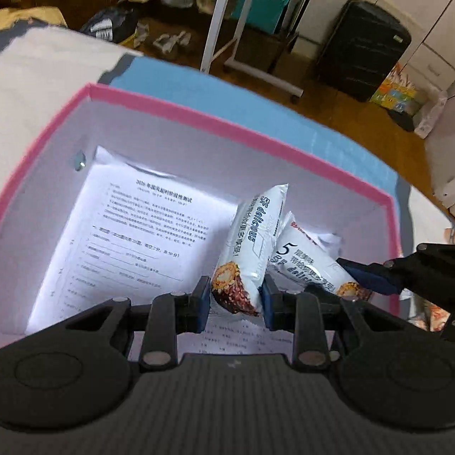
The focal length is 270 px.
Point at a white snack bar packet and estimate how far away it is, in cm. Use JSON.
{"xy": [250, 245], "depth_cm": 15.3}
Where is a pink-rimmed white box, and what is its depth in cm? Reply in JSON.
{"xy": [172, 110], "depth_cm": 18.4}
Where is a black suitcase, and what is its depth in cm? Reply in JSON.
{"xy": [361, 46], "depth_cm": 98.5}
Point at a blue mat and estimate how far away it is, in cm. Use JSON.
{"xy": [265, 103], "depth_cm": 37.9}
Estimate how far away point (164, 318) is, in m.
0.086
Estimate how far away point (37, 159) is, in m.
0.145
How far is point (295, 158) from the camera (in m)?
0.203
